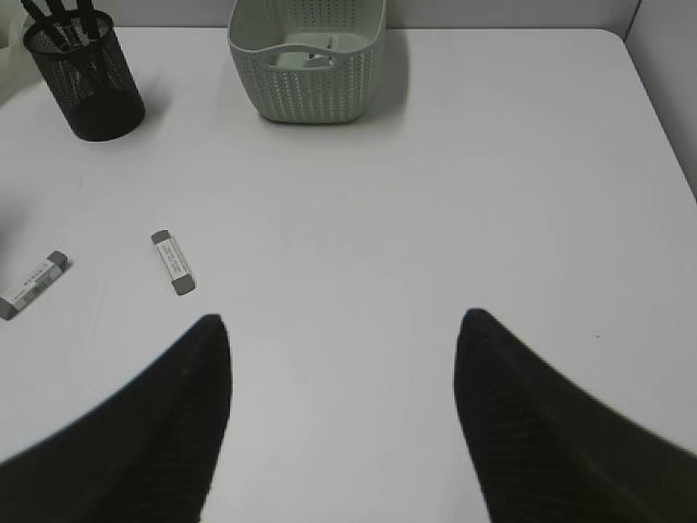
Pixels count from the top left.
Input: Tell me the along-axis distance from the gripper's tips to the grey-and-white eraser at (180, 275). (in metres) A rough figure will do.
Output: 0.28
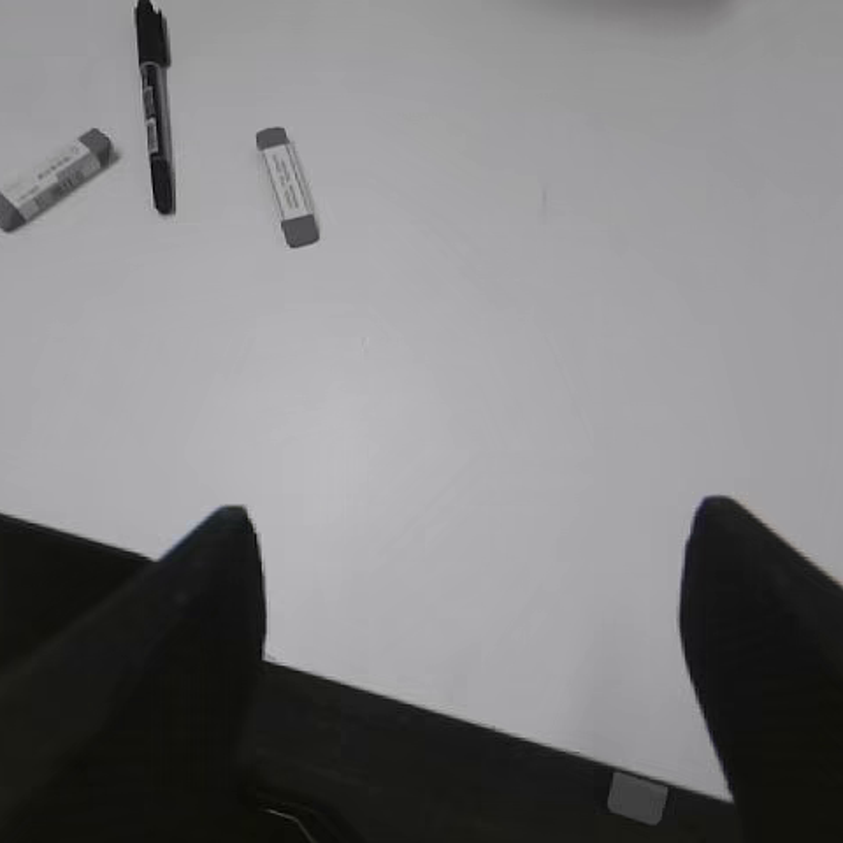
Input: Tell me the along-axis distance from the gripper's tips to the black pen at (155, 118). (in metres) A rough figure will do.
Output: 0.35
